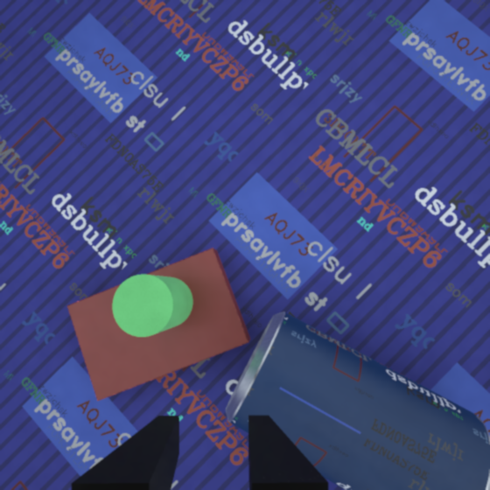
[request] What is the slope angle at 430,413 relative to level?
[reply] 48°
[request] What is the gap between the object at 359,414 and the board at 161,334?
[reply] 0.5 centimetres
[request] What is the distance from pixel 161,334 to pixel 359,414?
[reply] 12.2 centimetres
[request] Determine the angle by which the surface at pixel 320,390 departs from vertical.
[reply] 73°
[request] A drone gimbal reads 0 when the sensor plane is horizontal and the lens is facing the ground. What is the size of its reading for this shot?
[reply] 8°
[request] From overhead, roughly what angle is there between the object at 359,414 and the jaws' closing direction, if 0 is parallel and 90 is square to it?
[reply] 28°
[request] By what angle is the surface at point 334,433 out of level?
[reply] 7°
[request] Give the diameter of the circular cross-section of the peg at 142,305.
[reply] 3.1 centimetres
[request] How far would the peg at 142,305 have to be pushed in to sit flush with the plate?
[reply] 4.7 centimetres
